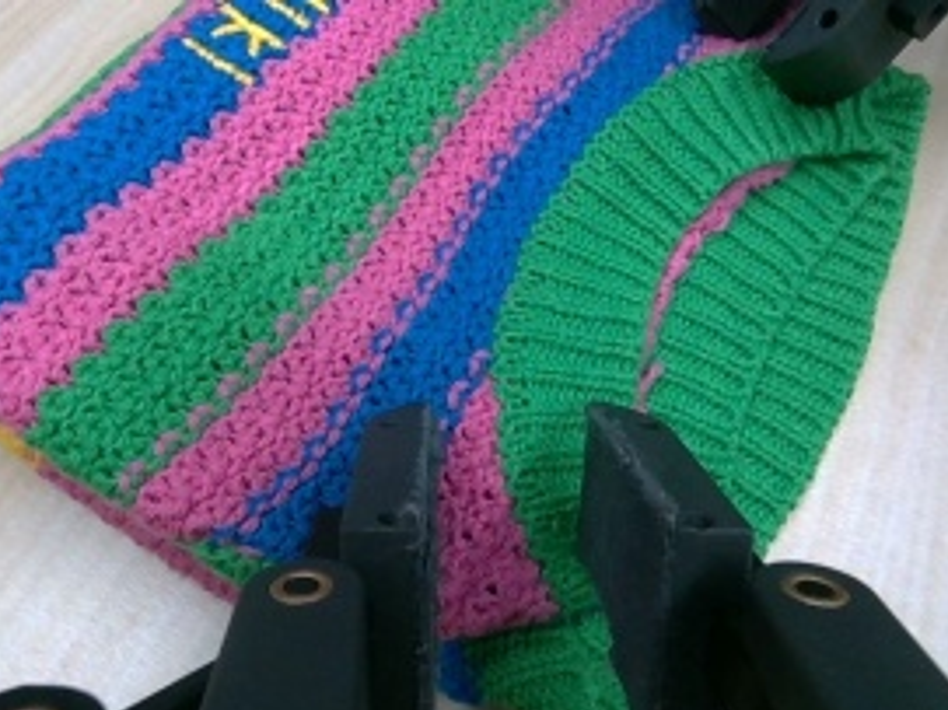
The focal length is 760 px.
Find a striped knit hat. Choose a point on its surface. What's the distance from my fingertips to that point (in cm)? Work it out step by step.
Where the fingertips would meet: at (513, 463), depth ≈ 11.2 cm
Striped knit hat: at (487, 208), depth ≈ 11.5 cm
Forward = object depth − fingertip depth = 11.5 − 11.2 = 0.3 cm
Right of the fingertips ≈ -0.4 cm
Down from the fingertips ≈ -3.8 cm
Total distance = √(forward² + right² + down²) = √(0.3² + (-0.4)² + (-3.8)²) = 3.8 cm
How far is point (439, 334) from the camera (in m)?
0.104
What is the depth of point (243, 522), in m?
0.092
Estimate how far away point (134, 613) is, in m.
0.114
